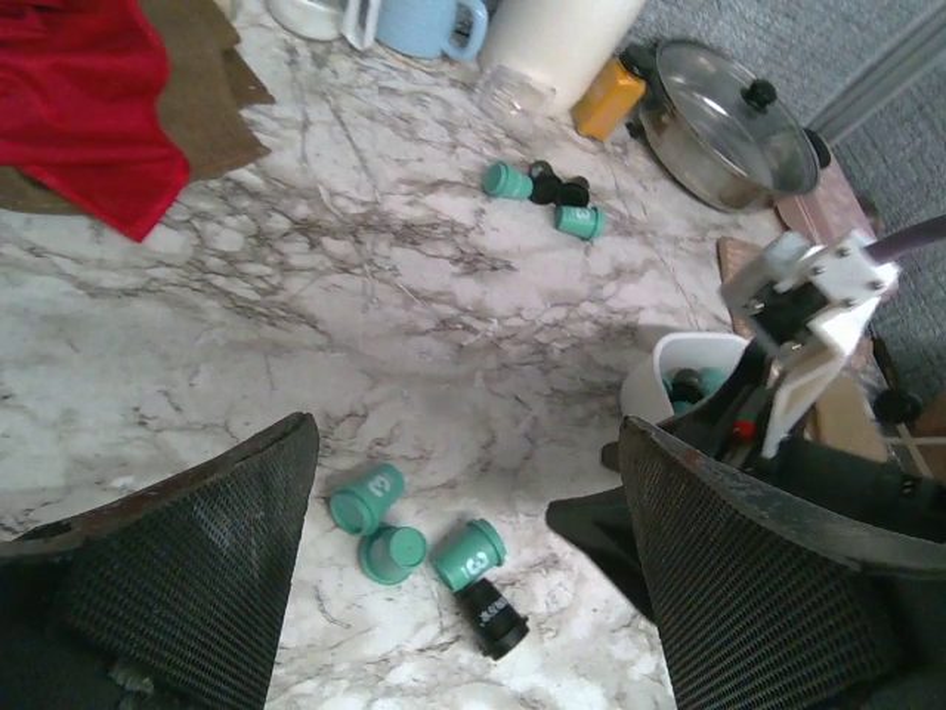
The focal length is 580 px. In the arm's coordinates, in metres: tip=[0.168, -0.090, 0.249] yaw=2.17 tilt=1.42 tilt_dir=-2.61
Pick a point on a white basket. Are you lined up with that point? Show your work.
White basket: pixel (645, 400)
Where the gripper would land if lowered straight down: (284, 576)
Error right in the image ~ 0.262 m
Error up in the image ~ 0.152 m
Image right, in the arm's axes = (cos(yaw), sin(yaw)) = (cos(2.17), sin(2.17)) = (-0.564, 0.826)
Image up, in the arm's axes = (-sin(yaw), cos(yaw)) = (-0.826, -0.564)
Move = error right * image right + error up * image up = 0.262 * (-0.564, 0.826) + 0.152 * (-0.826, -0.564) = (-0.273, 0.131) m
New position = tip + move = (0.168, -0.090) + (-0.273, 0.131) = (-0.105, 0.041) m
Distance to move = sqrt((-0.273)**2 + 0.131**2) = 0.303 m
Lined up (within 0.02 m)? 0.303 >= 0.02, so no
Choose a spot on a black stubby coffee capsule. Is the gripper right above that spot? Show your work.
Black stubby coffee capsule: pixel (488, 610)
Where the gripper would land if lowered straight down: (284, 576)
Error right in the image ~ 0.122 m
Error up in the image ~ -0.016 m
Image right, in the arm's axes = (cos(yaw), sin(yaw)) = (cos(2.17), sin(2.17)) = (-0.564, 0.826)
Image up, in the arm's axes = (-sin(yaw), cos(yaw)) = (-0.826, -0.564)
Move = error right * image right + error up * image up = 0.122 * (-0.564, 0.826) + (-0.016) * (-0.826, -0.564) = (-0.056, 0.110) m
New position = tip + move = (0.168, -0.090) + (-0.056, 0.110) = (0.112, 0.020) m
Distance to move = sqrt((-0.056)**2 + 0.110**2) = 0.123 m
Lined up (within 0.02 m)? 0.123 >= 0.02, so no
